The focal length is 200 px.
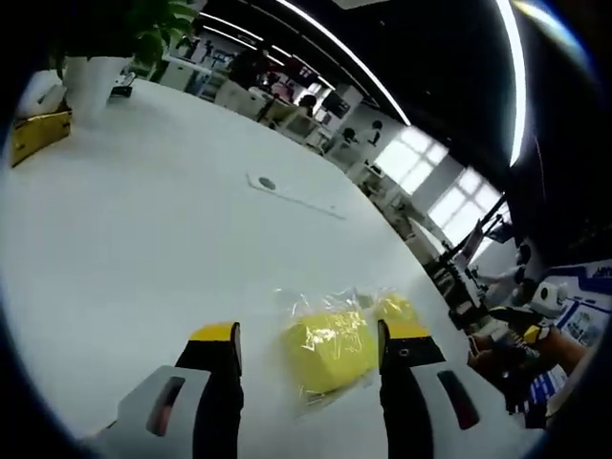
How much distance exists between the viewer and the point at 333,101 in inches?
121.53

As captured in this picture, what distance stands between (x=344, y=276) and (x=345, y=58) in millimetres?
5740

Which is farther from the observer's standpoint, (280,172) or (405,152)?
(405,152)

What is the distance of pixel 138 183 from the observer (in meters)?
0.183

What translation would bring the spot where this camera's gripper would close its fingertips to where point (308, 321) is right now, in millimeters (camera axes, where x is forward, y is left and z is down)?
(39, -1, 29)

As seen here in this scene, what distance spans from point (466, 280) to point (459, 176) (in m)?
4.530

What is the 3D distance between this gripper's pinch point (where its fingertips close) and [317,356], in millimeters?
55

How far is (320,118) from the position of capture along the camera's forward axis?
11.166 feet

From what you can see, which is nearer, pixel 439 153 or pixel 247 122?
pixel 247 122

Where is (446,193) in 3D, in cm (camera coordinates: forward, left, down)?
(408.3, -331.5, -88.6)

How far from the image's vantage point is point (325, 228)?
0.431m

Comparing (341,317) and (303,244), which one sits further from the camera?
(303,244)

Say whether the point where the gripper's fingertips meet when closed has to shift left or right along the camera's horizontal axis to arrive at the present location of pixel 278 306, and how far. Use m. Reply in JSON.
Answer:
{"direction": "left", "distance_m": 0.031}

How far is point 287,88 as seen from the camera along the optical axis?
2.728 meters

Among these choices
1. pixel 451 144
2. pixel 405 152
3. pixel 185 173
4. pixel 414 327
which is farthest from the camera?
pixel 405 152

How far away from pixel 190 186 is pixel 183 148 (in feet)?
0.404

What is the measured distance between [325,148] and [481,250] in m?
3.827

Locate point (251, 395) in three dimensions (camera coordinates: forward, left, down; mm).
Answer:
(115, 47, 131)

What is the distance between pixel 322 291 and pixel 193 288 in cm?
17.1

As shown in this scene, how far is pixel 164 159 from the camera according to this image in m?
0.247

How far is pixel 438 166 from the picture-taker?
13.992 feet

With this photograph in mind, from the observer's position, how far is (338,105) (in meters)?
3.184

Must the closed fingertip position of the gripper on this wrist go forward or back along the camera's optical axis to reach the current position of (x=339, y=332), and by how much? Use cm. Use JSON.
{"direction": "forward", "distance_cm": 4.9}

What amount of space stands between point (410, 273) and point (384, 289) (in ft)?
0.866

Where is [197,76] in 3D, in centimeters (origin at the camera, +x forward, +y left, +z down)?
(190.7, 158.6, -215.6)

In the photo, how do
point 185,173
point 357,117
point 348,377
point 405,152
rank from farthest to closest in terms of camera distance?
point 357,117
point 405,152
point 185,173
point 348,377

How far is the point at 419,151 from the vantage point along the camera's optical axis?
465.9 centimetres
